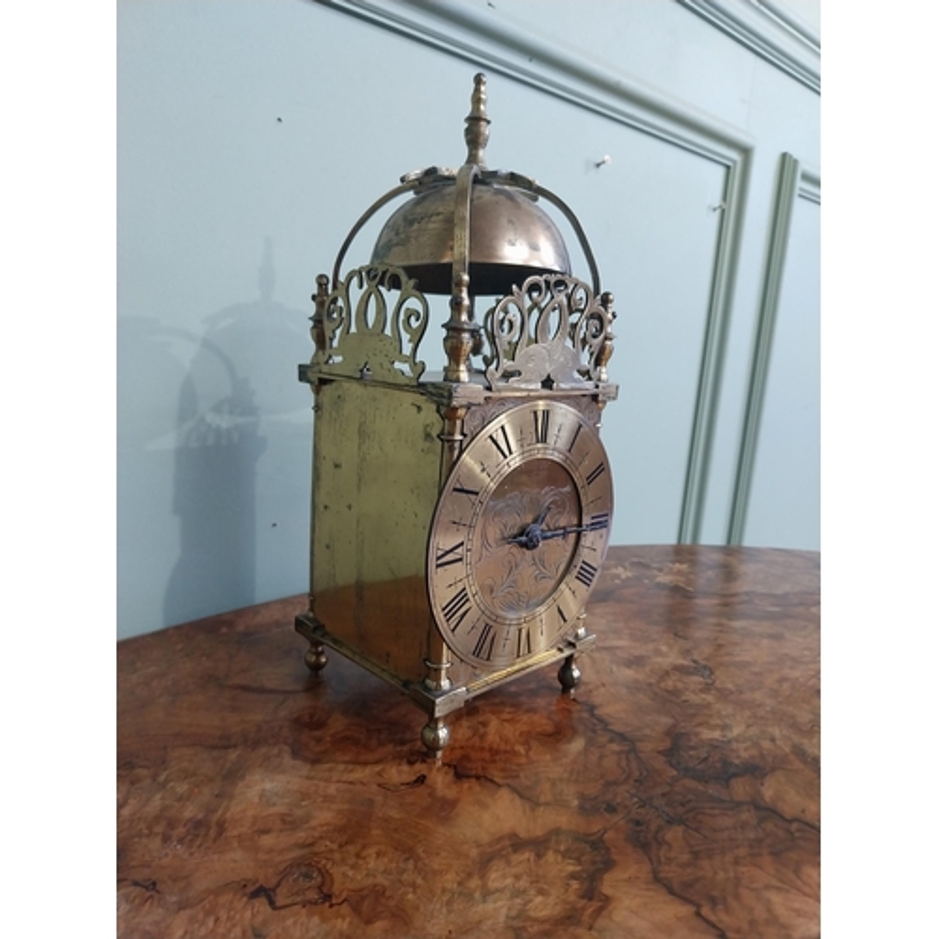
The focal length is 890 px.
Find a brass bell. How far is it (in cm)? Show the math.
Pixel: (472, 224)
Opposite edges: (389, 218), (556, 228)
Size in the image = sqrt((556 - 389)^2 + (228 - 218)^2) = 167 px
Actual size ≈ 7.4 cm
Distance from the camera = focal length * actual size / size in the image = 890 * 7.4 / 167 = 39.4 cm
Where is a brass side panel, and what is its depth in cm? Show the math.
Pixel: (374, 521)
Opposite edges: (367, 382), (378, 663)
Size in the image = sqrt((378 - 367)^2 + (663 - 382)^2) = 281 px
Actual size ≈ 12.6 cm
Distance from the camera = focal length * actual size / size in the image = 890 * 12.6 / 281 = 39.9 cm
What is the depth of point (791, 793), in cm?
37.0
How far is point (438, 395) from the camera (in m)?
0.356
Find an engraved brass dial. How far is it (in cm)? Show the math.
Pixel: (519, 534)
Opposite edges: (479, 665), (560, 402)
Size in the image = sqrt((560 - 479)^2 + (665 - 402)^2) = 275 px
Actual size ≈ 12.2 cm
Distance from the camera = focal length * actual size / size in the image = 890 * 12.2 / 275 = 39.5 cm
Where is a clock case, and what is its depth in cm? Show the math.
Pixel: (436, 414)
Opposite edges: (374, 673), (481, 76)
Size in the image = sqrt((481 - 374)^2 + (673 - 76)^2) = 607 px
Actual size ≈ 26.8 cm
Distance from the camera = focal length * actual size / size in the image = 890 * 26.8 / 607 = 39.3 cm
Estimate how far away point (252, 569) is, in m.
0.522
